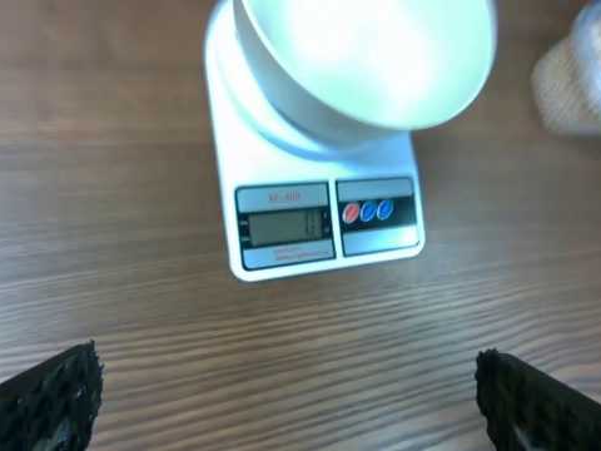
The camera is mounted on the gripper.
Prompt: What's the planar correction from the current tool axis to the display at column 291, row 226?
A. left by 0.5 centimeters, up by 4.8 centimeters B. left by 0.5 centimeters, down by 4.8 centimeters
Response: B

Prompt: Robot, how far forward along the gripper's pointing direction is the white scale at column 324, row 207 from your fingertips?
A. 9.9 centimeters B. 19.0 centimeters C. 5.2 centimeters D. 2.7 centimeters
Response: B

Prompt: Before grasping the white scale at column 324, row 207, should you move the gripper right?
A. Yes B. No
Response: A

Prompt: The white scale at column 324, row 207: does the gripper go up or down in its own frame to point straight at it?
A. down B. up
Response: A

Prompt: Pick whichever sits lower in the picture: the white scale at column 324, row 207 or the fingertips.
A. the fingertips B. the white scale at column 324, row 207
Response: A

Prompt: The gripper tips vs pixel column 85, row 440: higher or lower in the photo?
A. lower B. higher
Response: B

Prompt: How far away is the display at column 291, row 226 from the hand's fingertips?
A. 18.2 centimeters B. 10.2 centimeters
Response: A

